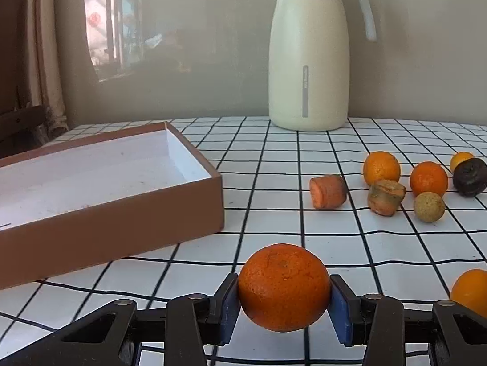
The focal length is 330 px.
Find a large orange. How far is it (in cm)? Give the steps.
Pixel: (283, 283)
Edges: (238, 287), (330, 287)
Span in the image = 330 - 238 = 92 px
Actual span ≈ 3.8 cm
Depth = focal length · actual span / span in the image = 330 · 3.8 / 92 = 13.6 cm
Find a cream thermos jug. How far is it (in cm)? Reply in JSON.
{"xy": [308, 65], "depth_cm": 46.1}
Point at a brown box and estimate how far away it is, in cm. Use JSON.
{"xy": [115, 206], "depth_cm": 20.4}
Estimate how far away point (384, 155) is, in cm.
31.2
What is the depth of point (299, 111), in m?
0.49
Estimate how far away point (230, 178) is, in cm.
35.6
